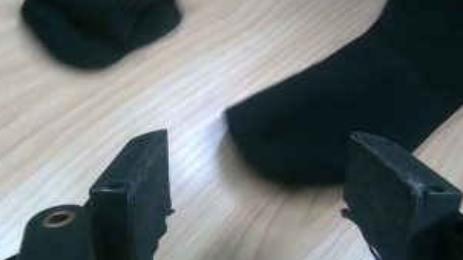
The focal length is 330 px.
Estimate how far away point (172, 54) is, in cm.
20.1
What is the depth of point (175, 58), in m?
0.199
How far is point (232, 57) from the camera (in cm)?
20.6
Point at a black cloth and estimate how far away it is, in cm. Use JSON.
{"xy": [98, 11], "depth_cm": 17.8}
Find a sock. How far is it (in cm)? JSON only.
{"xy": [391, 84], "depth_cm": 20.7}
